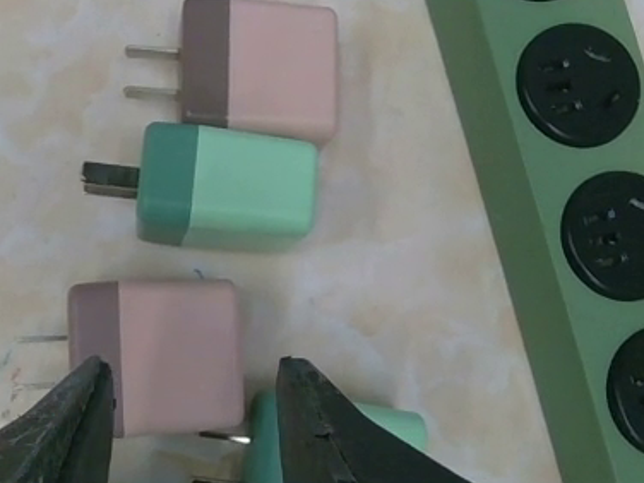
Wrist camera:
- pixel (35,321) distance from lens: 20.8 cm
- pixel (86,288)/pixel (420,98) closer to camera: pixel (86,288)
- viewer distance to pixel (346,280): 23.2 cm
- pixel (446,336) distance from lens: 23.6 cm
